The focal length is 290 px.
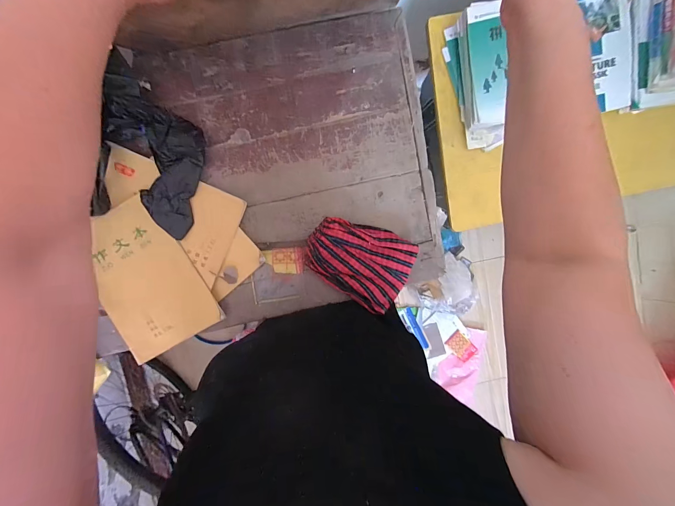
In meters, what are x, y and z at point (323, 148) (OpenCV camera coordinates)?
(-0.026, -0.190, 0.537)

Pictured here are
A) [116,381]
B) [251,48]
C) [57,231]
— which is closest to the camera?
[57,231]

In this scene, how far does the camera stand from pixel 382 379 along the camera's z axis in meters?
0.542

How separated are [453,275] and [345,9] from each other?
1161mm

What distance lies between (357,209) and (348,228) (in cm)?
5.7

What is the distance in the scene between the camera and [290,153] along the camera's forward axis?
0.534 meters

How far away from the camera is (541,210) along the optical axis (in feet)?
0.834

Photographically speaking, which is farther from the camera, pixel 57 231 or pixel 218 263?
pixel 218 263

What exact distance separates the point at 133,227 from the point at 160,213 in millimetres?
66

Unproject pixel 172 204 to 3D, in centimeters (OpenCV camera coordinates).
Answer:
(-27.8, -8.1, 49.6)

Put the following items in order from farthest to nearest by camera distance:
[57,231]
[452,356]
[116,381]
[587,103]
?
[452,356] > [116,381] > [587,103] > [57,231]

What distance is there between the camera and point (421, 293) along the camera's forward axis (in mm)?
1320

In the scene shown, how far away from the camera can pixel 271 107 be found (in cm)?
52.3

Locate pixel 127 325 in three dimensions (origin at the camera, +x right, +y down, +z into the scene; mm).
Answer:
(-381, 131, 534)

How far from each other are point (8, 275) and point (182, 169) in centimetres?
38.9

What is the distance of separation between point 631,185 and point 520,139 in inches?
41.45

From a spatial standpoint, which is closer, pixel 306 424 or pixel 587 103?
pixel 587 103

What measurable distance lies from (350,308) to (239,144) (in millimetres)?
369

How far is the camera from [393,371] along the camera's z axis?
21.17 inches

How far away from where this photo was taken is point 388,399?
529 mm

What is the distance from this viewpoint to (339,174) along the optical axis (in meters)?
0.544

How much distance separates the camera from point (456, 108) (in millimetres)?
550
